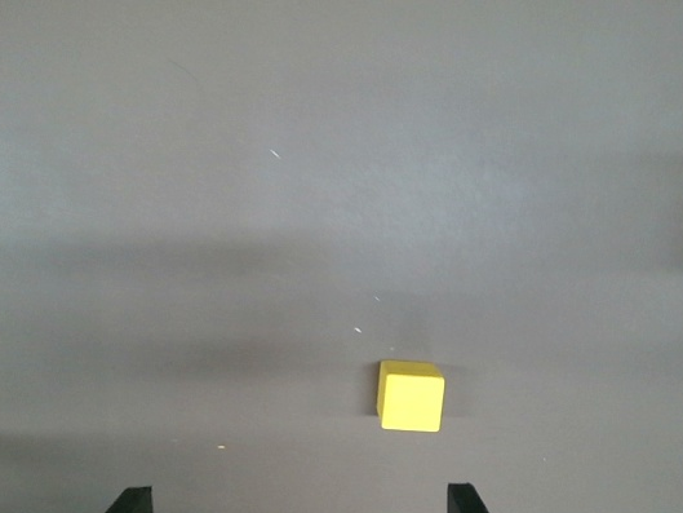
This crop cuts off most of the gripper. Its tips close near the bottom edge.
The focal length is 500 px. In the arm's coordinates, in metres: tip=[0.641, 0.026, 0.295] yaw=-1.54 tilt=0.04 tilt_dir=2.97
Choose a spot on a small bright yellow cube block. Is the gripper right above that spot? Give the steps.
Small bright yellow cube block: pixel (412, 387)
Spot straight below the gripper: (321, 326)
Offset right in the image ~ 0.076 m
Offset up in the image ~ -0.043 m
Image right, in the arm's axes = (cos(yaw), sin(yaw)) = (cos(-1.54), sin(-1.54)) = (0.031, -1.000)
Image up, in the arm's axes = (-sin(yaw), cos(yaw)) = (1.000, 0.031)
Move = offset right * image right + offset up * image up = 0.076 * (0.031, -1.000) + (-0.043) * (1.000, 0.031) = (-0.041, -0.077) m
Goal = tip + move = (0.641, 0.026) + (-0.041, -0.077) = (0.600, -0.051) m
Distance to move = sqrt((-0.041)**2 + (-0.077)**2) = 0.087 m
Lined up (within 0.02 m)? 0.087 >= 0.02, so no
